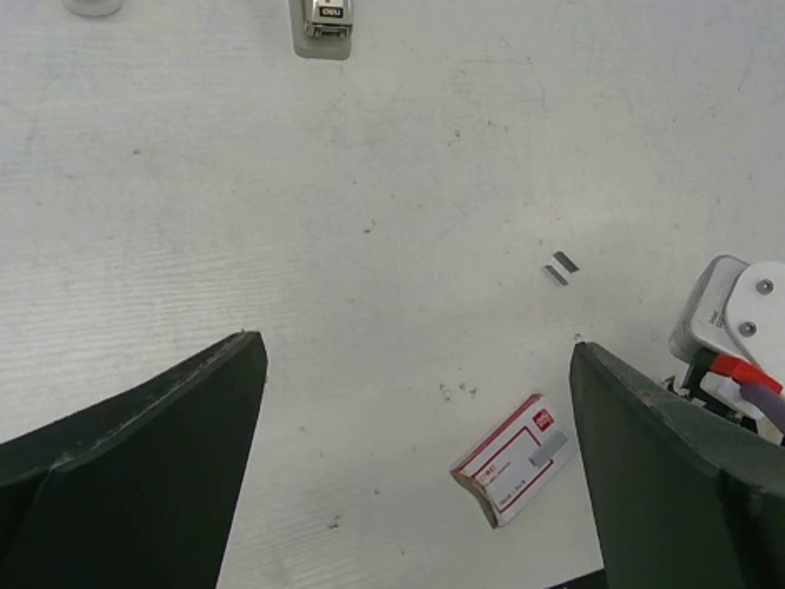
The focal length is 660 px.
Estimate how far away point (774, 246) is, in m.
0.466
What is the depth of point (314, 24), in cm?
34.9
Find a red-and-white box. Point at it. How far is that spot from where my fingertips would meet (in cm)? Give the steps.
Where the fingertips would meet: at (414, 353), depth ≈ 14.9 cm
Red-and-white box: at (512, 463), depth ≈ 35.7 cm
Ahead = object depth − fingertip depth = 35.7 − 14.9 = 20.8 cm
Right of the fingertips ≈ 4.6 cm
Down from the fingertips ≈ 8.4 cm
Total distance = √(ahead² + right² + down²) = √(20.8² + 4.6² + 8.4²) = 22.9 cm
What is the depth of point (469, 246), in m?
0.385
